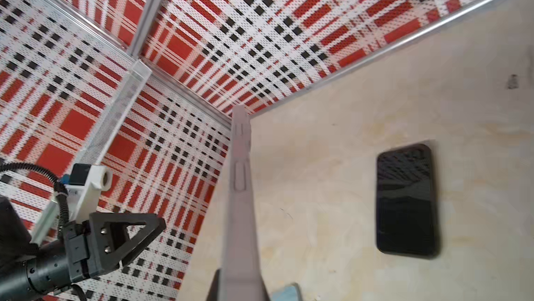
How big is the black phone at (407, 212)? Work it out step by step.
Actual size ≈ 14.7 cm
Edges: (407, 146), (407, 255)
Size in the image = 255 - 146 = 109 px
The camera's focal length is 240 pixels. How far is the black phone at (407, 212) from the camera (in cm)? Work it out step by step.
Depth = focal length · actual size / size in the image = 240 · 14.7 / 109 = 32.4 cm
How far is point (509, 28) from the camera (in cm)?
33.7
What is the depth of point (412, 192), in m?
0.329
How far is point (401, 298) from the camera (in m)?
0.297
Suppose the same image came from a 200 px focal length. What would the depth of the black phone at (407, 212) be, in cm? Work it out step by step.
Depth = focal length · actual size / size in the image = 200 · 14.7 / 109 = 27.0 cm
